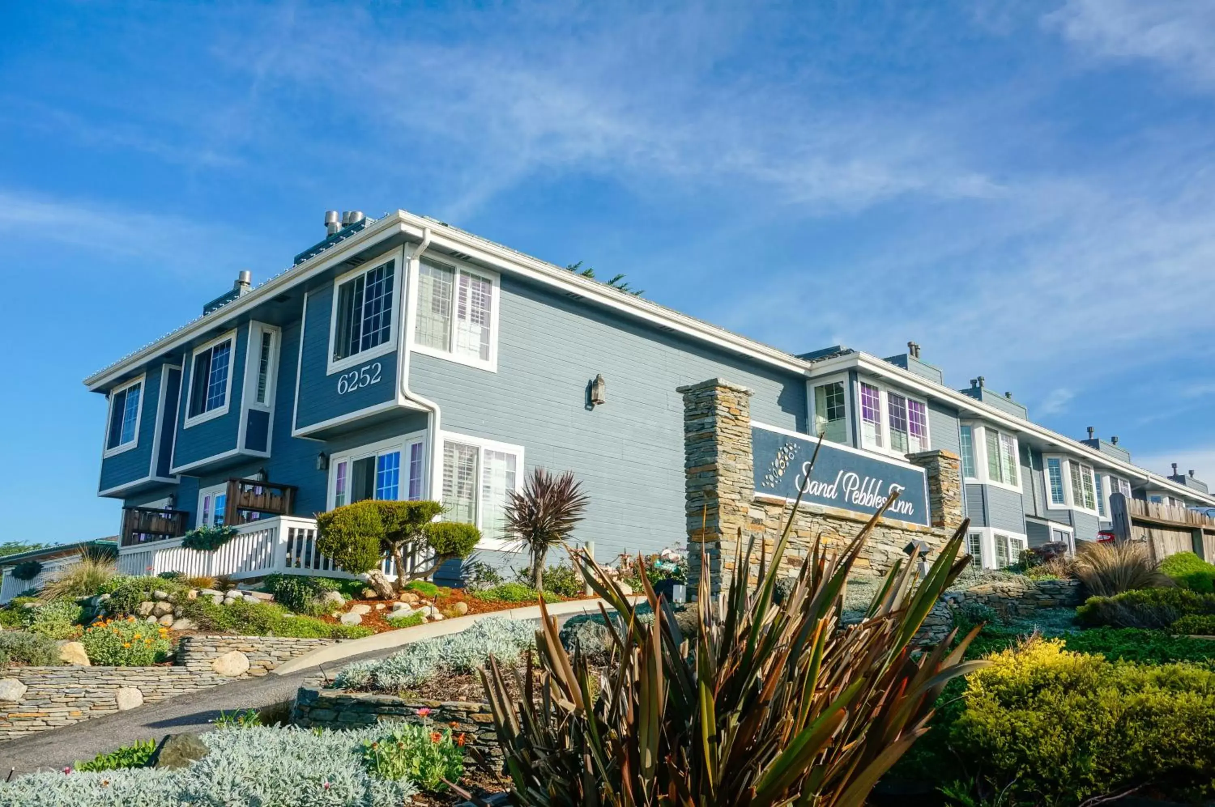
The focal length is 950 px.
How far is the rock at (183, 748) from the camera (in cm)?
623.4
